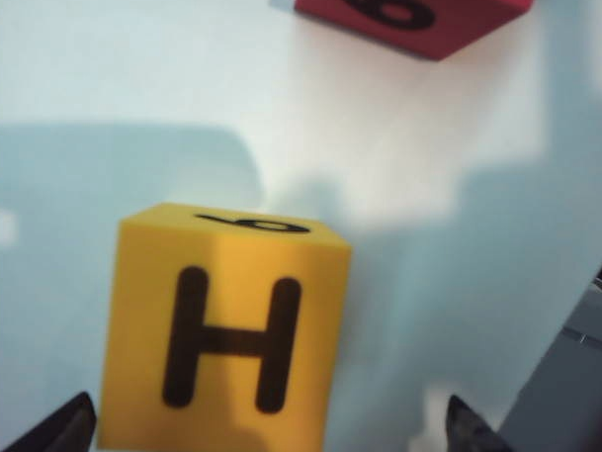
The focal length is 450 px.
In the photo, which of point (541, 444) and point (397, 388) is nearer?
point (397, 388)

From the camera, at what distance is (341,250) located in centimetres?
10.3

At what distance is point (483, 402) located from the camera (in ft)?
0.549

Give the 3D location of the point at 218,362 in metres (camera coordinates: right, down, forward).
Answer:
(-0.019, 0.031, 0.103)

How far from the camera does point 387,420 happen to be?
0.164 m

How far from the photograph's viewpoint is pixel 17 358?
14.8 centimetres

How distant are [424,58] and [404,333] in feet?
0.313

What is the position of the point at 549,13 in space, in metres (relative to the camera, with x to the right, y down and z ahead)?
(0.085, -0.073, 0.153)

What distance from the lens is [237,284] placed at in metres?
0.101

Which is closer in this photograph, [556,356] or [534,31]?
[534,31]

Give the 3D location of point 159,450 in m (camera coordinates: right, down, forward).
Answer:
(-0.031, 0.050, 0.101)

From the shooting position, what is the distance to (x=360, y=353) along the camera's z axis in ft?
0.525

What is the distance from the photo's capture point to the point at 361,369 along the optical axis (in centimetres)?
16.1

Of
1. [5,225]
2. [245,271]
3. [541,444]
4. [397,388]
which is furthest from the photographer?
[541,444]

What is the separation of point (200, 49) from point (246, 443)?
114 mm

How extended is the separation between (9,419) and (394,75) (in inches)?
6.75

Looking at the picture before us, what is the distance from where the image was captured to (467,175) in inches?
6.16

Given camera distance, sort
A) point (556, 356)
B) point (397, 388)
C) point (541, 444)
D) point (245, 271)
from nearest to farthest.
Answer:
1. point (245, 271)
2. point (397, 388)
3. point (541, 444)
4. point (556, 356)

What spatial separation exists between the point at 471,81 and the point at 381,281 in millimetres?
75

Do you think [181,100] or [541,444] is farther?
[541,444]

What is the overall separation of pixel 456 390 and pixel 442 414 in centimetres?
1.0

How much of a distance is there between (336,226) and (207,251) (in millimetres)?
64

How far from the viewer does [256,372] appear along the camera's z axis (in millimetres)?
104
